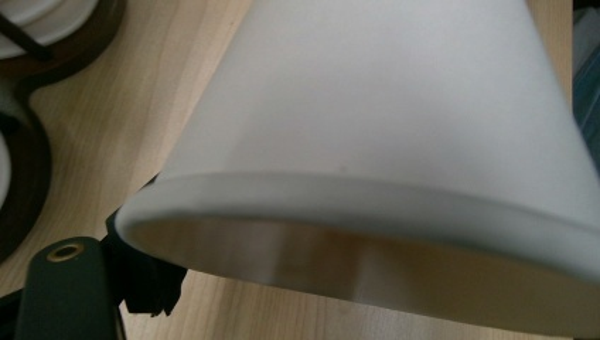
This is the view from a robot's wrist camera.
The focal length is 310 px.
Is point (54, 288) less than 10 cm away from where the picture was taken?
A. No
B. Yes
B

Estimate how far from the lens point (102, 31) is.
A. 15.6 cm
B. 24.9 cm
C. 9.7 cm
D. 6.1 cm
A

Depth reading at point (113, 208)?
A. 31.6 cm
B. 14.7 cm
B

